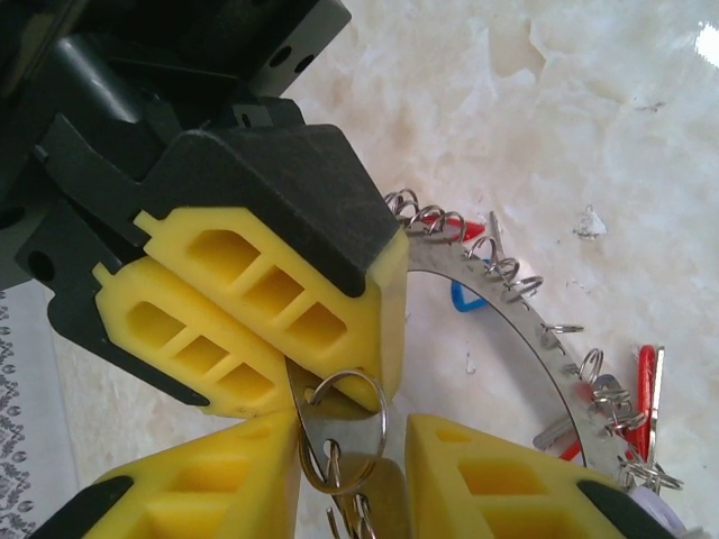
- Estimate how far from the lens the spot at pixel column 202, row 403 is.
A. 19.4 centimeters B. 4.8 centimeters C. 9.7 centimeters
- C. 9.7 centimeters
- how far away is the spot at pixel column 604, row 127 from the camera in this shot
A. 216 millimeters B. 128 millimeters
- A. 216 millimeters
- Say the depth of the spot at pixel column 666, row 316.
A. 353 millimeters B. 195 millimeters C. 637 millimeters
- B. 195 millimeters
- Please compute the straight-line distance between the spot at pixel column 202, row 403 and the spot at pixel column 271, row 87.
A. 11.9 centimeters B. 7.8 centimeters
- B. 7.8 centimeters
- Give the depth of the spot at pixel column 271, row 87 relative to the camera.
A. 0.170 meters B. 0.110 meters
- B. 0.110 meters
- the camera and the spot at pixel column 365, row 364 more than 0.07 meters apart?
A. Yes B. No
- A. Yes
